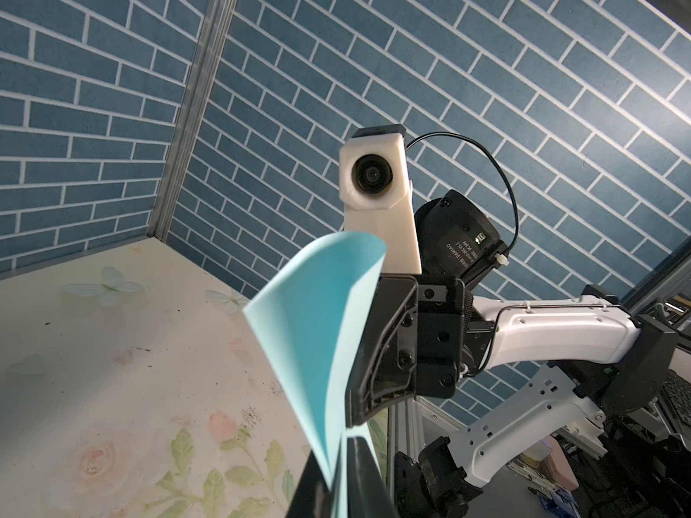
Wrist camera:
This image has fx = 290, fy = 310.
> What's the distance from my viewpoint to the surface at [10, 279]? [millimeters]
435 mm
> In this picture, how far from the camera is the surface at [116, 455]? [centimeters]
33.2 cm
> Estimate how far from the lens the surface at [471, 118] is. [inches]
22.5 in
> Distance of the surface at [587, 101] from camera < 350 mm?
no
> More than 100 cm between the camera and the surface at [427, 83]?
no
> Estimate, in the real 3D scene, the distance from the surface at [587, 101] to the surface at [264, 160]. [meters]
0.619 m
